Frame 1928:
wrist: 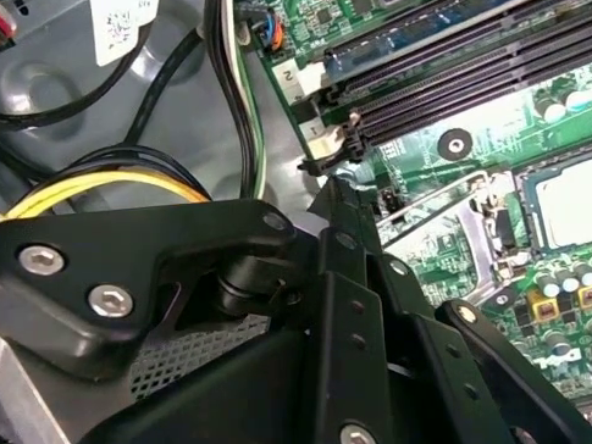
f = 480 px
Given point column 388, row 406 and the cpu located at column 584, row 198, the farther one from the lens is the cpu located at column 584, row 198.
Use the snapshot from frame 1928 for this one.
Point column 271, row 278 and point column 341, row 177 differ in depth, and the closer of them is point column 271, row 278.
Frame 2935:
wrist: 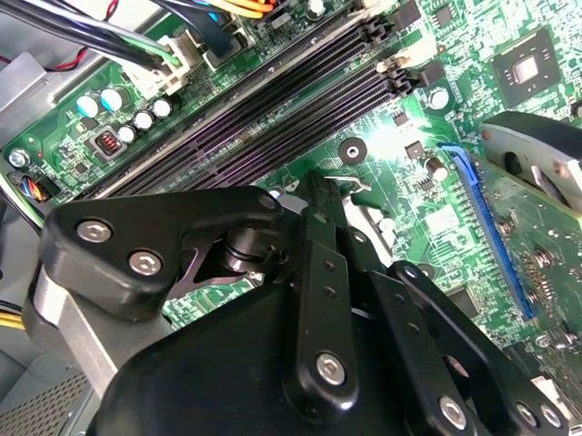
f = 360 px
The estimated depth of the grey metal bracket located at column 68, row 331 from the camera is 7.2 centimetres.
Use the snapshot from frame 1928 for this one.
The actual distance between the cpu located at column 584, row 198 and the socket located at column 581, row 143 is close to 1.9 centimetres.
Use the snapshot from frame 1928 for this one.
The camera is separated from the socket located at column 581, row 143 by 16.5 centimetres.
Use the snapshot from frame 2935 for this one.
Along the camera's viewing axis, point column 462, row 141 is 15.0 centimetres out.
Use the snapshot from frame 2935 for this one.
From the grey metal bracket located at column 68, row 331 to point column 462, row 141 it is 15.1 centimetres.
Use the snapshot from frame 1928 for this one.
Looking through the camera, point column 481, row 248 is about 18.2 centimetres away.
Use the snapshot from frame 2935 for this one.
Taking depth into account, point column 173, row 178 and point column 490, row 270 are 15.9 centimetres apart.
